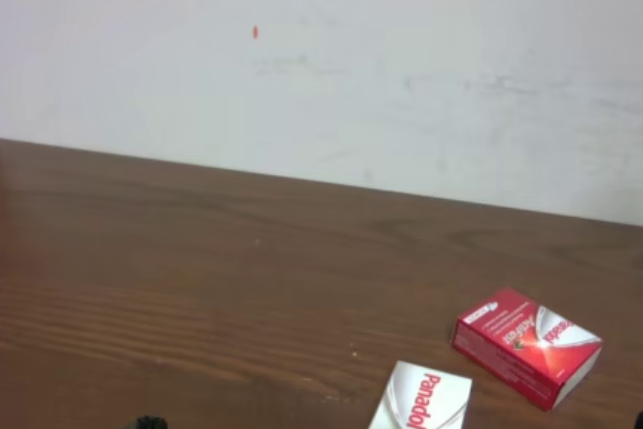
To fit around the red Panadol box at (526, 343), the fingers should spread 8.8 cm.
